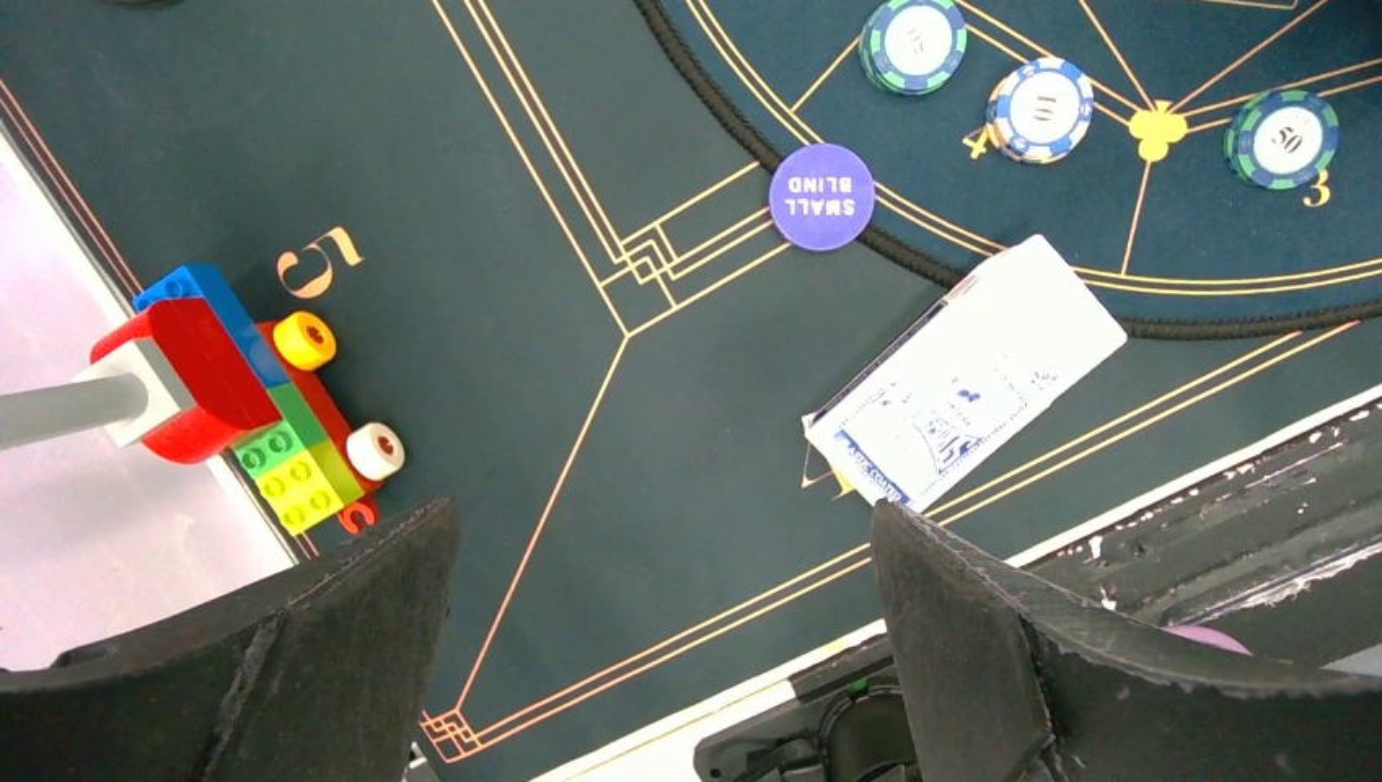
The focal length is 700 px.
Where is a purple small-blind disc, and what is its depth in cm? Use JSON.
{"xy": [822, 180], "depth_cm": 31.4}
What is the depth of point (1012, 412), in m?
0.316
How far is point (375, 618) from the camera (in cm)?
10.8
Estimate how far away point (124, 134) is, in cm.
34.6
